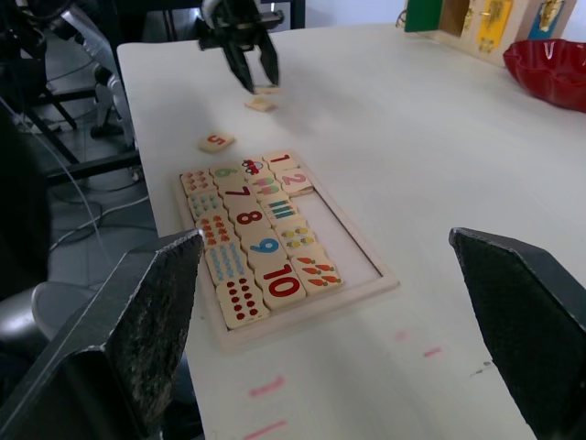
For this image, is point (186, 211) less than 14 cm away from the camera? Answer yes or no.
No
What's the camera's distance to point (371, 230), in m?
0.29 m
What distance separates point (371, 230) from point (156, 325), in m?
0.24 m
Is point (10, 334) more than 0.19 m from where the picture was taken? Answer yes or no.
Yes
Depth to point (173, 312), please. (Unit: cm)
8 cm
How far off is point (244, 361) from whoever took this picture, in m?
0.21 m
